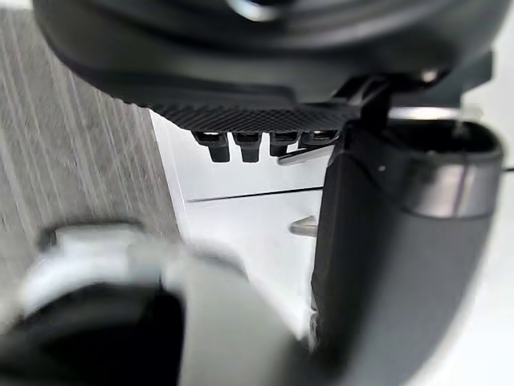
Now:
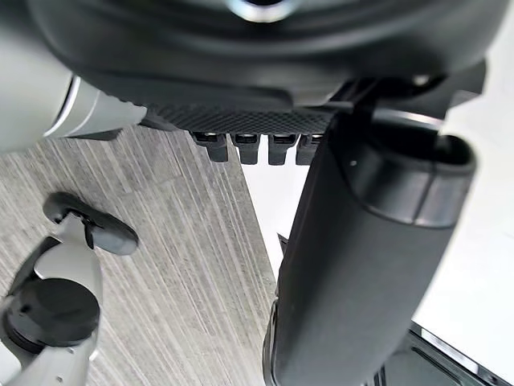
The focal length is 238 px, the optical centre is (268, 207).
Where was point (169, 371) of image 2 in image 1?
out of view
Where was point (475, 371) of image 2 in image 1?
out of view
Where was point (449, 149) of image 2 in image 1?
on the gripper
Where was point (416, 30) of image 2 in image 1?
on the gripper
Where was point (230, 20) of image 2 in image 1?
on the gripper
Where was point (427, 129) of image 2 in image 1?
on the gripper
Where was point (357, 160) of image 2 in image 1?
on the gripper
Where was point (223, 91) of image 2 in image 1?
on the gripper
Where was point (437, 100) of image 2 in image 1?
on the gripper
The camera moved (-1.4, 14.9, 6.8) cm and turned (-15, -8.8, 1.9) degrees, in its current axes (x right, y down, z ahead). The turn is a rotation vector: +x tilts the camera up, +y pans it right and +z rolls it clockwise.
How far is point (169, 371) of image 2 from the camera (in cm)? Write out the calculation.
Match in image 1: out of view, so can't triangulate
Depth ≈ 68.1 cm
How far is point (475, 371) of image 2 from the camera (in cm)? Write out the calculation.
Match in image 1: out of view, so can't triangulate
Depth ≈ 24.2 cm
